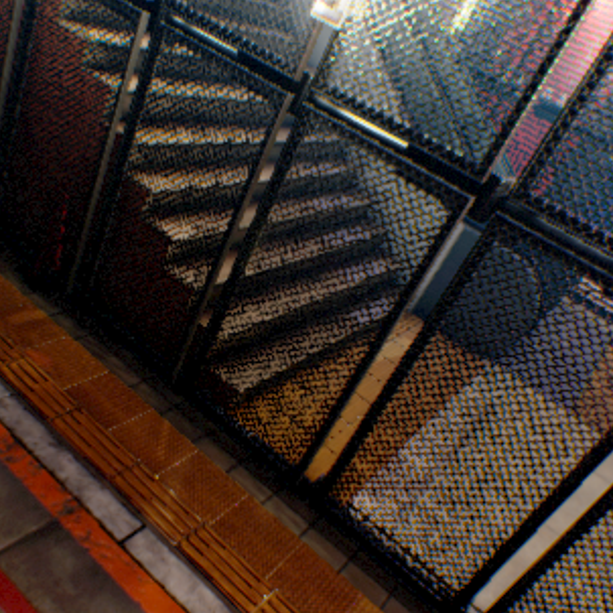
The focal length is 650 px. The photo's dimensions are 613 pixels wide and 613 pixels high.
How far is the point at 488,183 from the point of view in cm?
376

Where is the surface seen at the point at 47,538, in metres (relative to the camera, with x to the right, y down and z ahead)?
(-1.51, 1.36, 3.54)

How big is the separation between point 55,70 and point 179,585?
12.9ft

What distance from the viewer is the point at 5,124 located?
17.6ft

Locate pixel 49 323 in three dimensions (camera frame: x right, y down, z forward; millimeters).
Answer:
(-2160, 148, 5194)

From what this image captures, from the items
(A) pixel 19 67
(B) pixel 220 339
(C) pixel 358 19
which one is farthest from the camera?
(A) pixel 19 67

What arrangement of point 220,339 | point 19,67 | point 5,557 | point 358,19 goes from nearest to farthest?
point 5,557
point 358,19
point 220,339
point 19,67

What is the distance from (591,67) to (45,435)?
3.75m

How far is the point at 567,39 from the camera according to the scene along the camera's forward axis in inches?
132

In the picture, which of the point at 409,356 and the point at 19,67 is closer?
the point at 409,356

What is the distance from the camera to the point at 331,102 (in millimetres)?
3950

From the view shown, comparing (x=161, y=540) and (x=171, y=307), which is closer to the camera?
(x=161, y=540)

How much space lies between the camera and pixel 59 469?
3.98 m

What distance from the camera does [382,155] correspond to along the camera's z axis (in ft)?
12.8

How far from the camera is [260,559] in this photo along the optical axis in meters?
4.13

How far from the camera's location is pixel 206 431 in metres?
4.95

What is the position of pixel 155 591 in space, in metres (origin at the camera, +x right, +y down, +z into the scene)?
(-0.88, 1.66, 3.58)

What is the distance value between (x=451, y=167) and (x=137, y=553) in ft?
9.37

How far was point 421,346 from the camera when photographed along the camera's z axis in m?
4.02

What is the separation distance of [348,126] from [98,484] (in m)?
2.77

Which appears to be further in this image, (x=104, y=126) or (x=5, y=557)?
(x=104, y=126)

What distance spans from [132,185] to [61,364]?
5.10 feet

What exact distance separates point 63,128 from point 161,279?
173 centimetres
